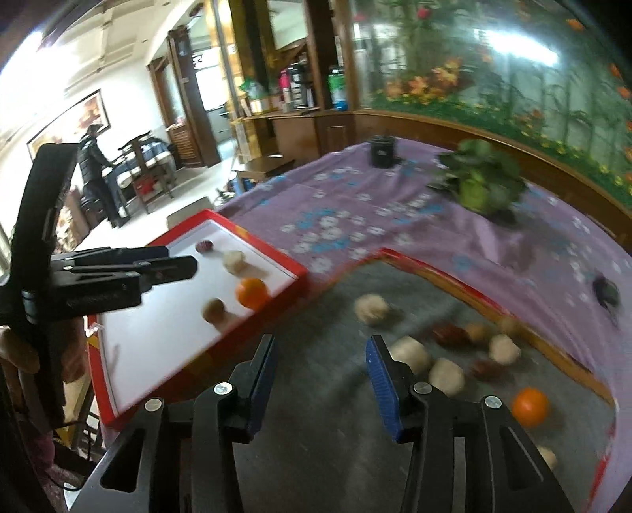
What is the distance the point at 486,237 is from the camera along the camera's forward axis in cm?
26.7

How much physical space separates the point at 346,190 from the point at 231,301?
0.915 ft

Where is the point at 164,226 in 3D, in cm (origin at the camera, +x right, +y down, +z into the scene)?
(-152.2, -54.0, 202.3)

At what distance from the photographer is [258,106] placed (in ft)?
4.989

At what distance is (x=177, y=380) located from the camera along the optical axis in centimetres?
17.1

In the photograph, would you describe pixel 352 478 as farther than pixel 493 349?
No

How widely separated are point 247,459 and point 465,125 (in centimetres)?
139.7

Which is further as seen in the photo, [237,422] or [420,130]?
[420,130]

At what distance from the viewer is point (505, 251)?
238 mm

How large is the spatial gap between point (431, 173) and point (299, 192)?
0.277 meters

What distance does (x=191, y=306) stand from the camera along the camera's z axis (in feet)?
0.835

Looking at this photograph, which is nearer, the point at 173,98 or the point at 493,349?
the point at 493,349

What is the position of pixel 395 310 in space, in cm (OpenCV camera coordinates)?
(7.3, 2.8, 22.2)

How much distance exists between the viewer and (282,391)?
0.182 meters

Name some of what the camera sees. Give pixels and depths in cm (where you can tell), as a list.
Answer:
- grey-lined tray (316, 316): 23.1 cm
- person (93, 166)

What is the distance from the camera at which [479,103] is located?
2.502ft

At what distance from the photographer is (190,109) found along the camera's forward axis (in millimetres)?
2432

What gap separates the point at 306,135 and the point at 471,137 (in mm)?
994
